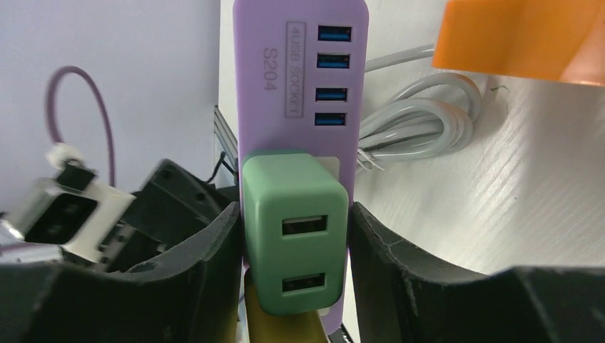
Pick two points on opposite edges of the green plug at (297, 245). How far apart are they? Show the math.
Actual span ≈ 5.6 cm
Edges: (293, 153), (301, 312)
Span in the image = √((301 - 293)² + (312 - 153)²) = 159 px
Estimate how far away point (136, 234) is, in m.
0.25
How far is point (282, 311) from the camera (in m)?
0.10
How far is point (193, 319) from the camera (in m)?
0.07
